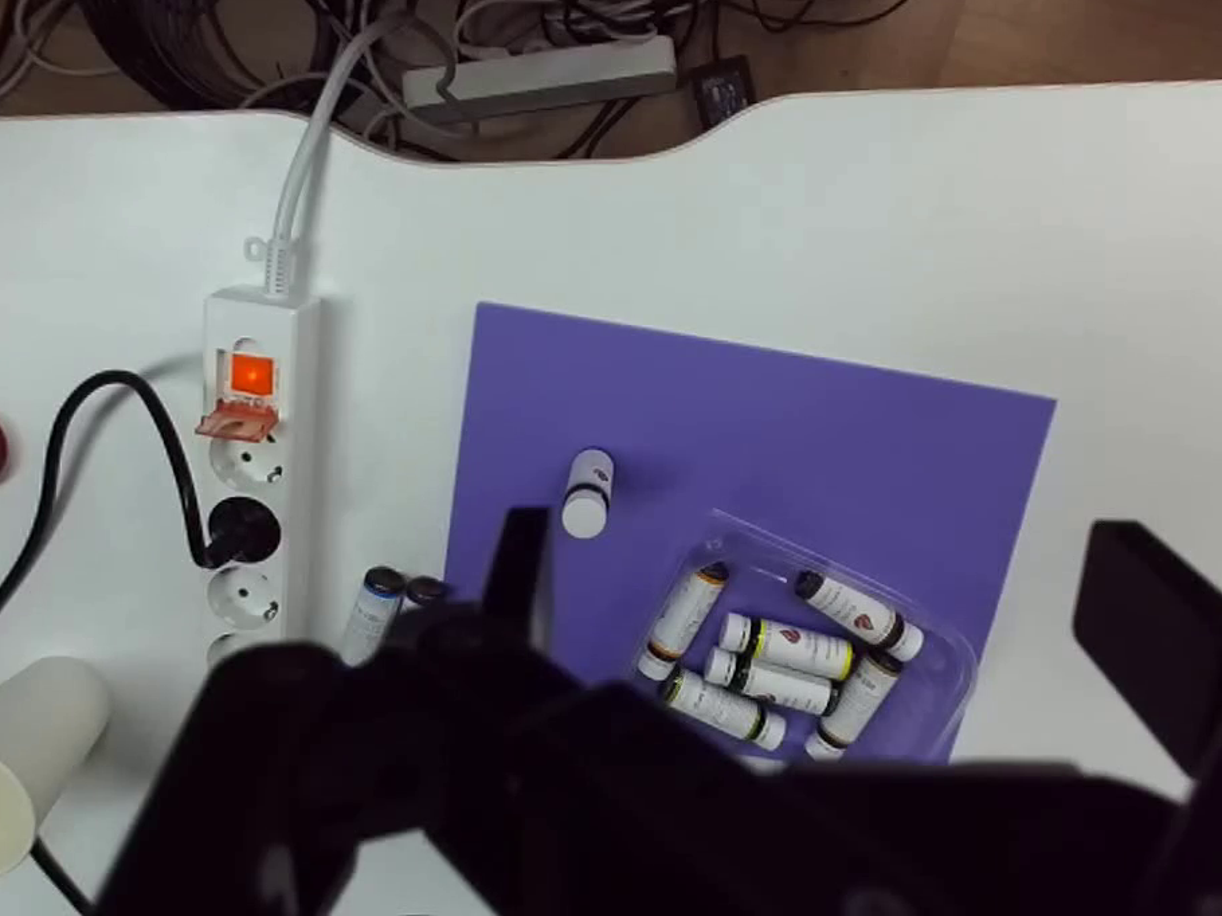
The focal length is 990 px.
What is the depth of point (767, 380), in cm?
54.5
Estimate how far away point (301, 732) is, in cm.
9.7
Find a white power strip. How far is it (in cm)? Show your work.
Pixel: (582, 74)
Edges: (405, 99), (676, 61)
Span in pixels = sqrt((676 - 405)**2 + (99 - 61)**2) = 274 px
Actual span ~ 35.6 cm
Distance from the camera = focal length * actual span / span in pixels = 990 * 35.6 / 274 = 128.6 cm
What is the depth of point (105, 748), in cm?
62.8
